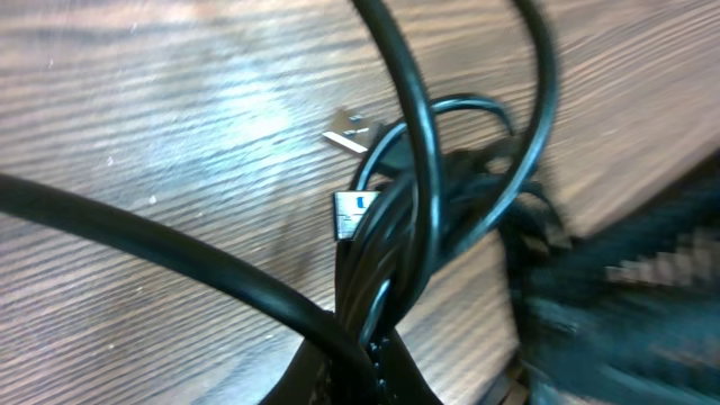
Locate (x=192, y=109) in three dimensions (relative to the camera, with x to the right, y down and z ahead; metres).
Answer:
(-0.076, -0.042, 0.164)

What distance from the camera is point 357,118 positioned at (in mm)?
191

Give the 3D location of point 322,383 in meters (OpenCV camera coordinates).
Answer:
(-0.007, 0.031, 0.062)

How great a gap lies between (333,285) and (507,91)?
159 millimetres

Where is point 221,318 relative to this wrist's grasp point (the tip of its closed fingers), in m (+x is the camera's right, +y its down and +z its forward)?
(-0.062, 0.018, 0.069)

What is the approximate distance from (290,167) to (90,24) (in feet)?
0.33

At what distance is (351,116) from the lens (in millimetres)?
190

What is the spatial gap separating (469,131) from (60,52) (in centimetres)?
20.0

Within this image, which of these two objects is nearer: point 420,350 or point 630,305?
point 630,305

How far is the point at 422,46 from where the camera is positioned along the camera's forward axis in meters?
0.21

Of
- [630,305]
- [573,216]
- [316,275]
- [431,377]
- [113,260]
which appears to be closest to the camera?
[630,305]

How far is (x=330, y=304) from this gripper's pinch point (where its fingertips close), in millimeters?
89

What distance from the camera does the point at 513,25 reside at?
0.23 meters

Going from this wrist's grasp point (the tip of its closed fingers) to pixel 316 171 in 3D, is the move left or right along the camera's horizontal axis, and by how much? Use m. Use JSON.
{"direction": "left", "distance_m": 0.021}

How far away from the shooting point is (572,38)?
0.25 m

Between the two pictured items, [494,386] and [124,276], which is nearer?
[124,276]

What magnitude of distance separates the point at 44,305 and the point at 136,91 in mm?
93

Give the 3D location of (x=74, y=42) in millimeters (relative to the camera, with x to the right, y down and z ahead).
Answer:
(-118, -66, 149)

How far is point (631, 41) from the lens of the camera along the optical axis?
27.1cm

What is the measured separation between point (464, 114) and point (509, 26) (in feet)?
0.23

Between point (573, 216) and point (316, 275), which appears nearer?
point (316, 275)

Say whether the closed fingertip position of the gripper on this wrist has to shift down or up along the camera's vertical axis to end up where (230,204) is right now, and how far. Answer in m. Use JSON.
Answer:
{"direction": "up", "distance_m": 0.033}

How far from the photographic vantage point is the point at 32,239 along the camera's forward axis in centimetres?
14.1

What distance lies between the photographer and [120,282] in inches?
5.94

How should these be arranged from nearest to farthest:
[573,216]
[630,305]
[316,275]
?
[630,305]
[316,275]
[573,216]

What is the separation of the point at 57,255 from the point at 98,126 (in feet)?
0.18

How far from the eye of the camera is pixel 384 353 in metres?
0.07
